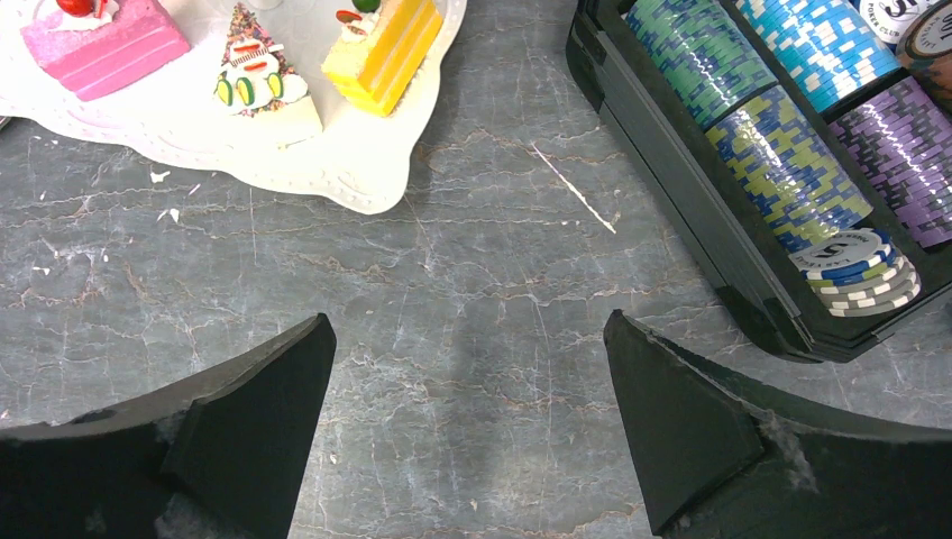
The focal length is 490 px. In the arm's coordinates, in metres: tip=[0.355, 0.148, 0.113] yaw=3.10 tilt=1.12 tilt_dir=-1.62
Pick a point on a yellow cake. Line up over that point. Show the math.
Yellow cake: at (372, 64)
Going straight down, the gripper lands at: (469, 351)
Gap right in the image ≈ -0.049 m
Gap up in the image ≈ 0.137 m
Image right, in the arm's axes = (cos(yaw), sin(yaw)) = (cos(3.10), sin(3.10)) = (-0.999, 0.042)
Image up, in the arm's axes = (-sin(yaw), cos(yaw)) = (-0.042, -0.999)
Move = gap right · image right + gap up · image up = -0.049 · (-0.999, 0.042) + 0.137 · (-0.042, -0.999) = (0.043, -0.139) m
New position = tip + move = (0.355, 0.148) + (0.043, -0.139) = (0.398, 0.009) m
Length of the move = √(0.043² + (-0.139)²) = 0.145 m
Lined up before moving (within 0.02 m)? 0.145 ≥ 0.02, so no
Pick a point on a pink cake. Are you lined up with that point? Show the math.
Pink cake: at (100, 58)
Going straight down, the gripper lands at: (469, 351)
Gap right in the image ≈ -0.195 m
Gap up in the image ≈ 0.150 m
Image right, in the arm's axes = (cos(yaw), sin(yaw)) = (cos(3.10), sin(3.10)) = (-0.999, 0.042)
Image up, in the arm's axes = (-sin(yaw), cos(yaw)) = (-0.042, -0.999)
Move = gap right · image right + gap up · image up = -0.195 · (-0.999, 0.042) + 0.150 · (-0.042, -0.999) = (0.189, -0.158) m
New position = tip + move = (0.355, 0.148) + (0.189, -0.158) = (0.544, -0.010) m
Length of the move = √(0.189² + (-0.158)²) = 0.246 m
Lined up (within 0.02 m)? 0.246 ≥ 0.02, so no
